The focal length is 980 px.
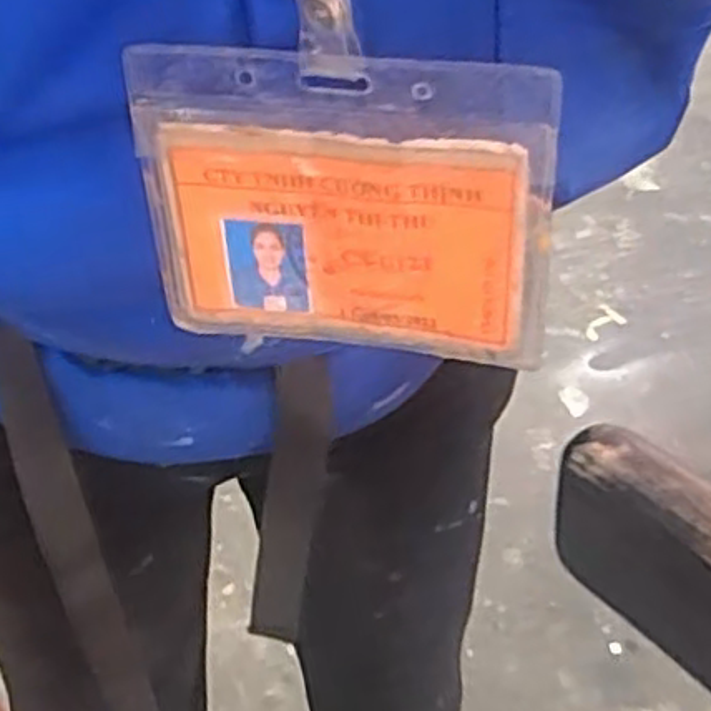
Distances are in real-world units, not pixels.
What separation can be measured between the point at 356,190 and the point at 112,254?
76mm

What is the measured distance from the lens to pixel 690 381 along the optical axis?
64.09 inches

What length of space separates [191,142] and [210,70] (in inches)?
0.79

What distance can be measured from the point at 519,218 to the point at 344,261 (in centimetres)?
4.6

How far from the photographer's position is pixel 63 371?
15.86 inches

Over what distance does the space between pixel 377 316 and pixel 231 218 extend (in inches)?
1.82

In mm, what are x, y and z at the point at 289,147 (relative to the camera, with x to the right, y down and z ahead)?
(-16, -50, 229)

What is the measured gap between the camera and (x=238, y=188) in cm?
23.9

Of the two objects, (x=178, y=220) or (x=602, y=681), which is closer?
(x=178, y=220)

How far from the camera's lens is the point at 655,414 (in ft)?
5.25

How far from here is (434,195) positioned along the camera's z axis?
0.23m

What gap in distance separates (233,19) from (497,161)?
71 millimetres

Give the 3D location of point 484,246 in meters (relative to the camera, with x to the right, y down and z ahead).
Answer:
(0.031, -0.027, 0.235)

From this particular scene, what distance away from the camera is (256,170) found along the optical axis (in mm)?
235

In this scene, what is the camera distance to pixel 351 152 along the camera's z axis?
0.741ft

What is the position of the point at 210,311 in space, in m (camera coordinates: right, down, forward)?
(-0.040, -0.013, 0.268)

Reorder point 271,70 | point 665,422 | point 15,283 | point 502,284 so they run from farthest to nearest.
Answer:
point 665,422 > point 15,283 > point 502,284 > point 271,70

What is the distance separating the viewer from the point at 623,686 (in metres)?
1.19

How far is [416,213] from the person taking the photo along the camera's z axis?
233 mm

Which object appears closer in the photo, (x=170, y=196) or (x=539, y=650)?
(x=170, y=196)

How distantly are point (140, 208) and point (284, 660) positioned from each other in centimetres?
103.8

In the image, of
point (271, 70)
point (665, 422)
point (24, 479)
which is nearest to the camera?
point (271, 70)
